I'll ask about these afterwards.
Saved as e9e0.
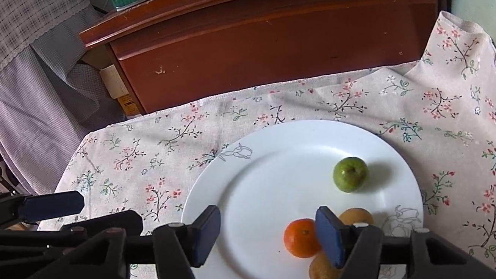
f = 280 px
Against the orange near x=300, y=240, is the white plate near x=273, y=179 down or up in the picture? up
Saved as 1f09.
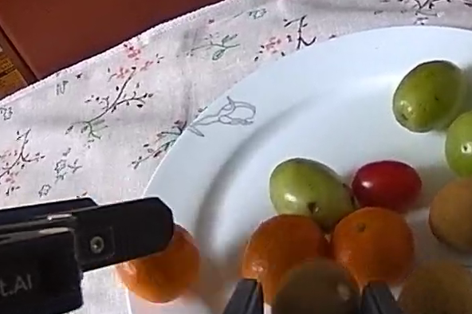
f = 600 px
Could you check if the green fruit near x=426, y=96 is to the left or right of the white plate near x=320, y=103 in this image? right
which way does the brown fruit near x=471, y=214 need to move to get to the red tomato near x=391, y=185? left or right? left
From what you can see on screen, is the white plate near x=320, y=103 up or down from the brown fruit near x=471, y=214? up
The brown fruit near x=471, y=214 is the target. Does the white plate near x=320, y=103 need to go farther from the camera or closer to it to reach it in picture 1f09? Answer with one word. closer
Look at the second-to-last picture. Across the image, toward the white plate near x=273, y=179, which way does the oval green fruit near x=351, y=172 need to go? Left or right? left
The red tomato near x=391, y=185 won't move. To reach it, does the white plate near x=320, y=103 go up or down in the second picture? down
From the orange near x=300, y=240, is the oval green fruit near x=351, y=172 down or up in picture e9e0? up
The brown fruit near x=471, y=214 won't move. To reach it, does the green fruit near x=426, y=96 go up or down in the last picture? down
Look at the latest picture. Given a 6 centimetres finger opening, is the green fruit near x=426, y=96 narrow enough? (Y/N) Y
